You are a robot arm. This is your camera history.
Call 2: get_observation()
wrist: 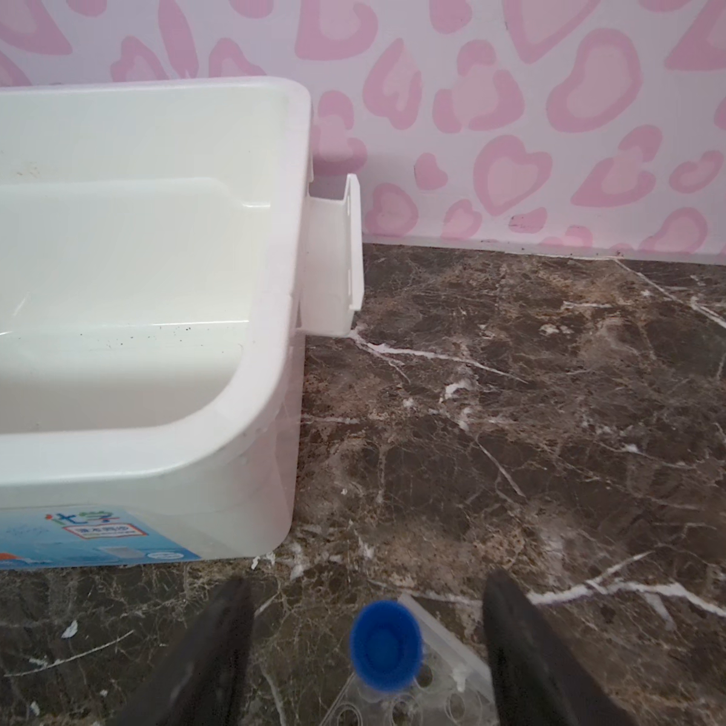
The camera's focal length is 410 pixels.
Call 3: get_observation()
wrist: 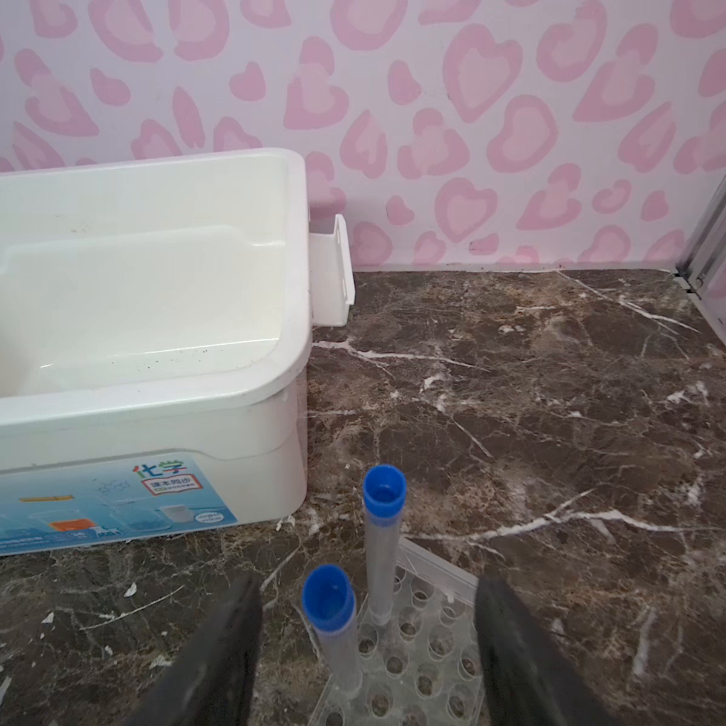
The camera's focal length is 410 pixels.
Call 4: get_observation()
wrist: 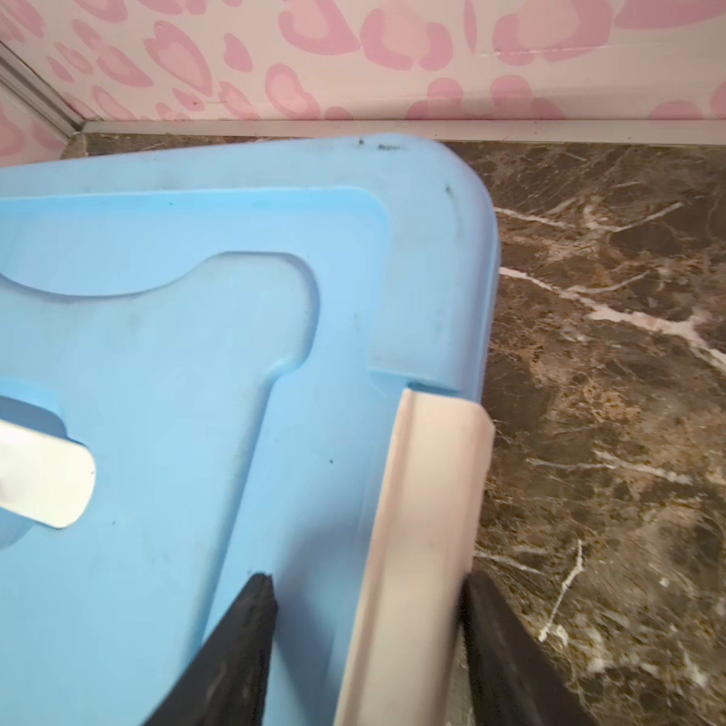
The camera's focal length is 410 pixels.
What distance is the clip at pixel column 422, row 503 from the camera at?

84 millimetres.

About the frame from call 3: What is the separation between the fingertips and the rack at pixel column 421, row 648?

Close to 190 millimetres.

